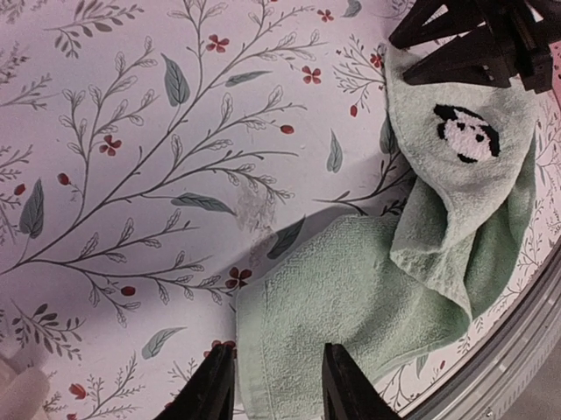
Measured from the gripper fingertips, where does the little panda sit? Use centimeters and the camera axes x right, y down, z forward, and give x, y, z.
(14.0, -10.7, 9.4)
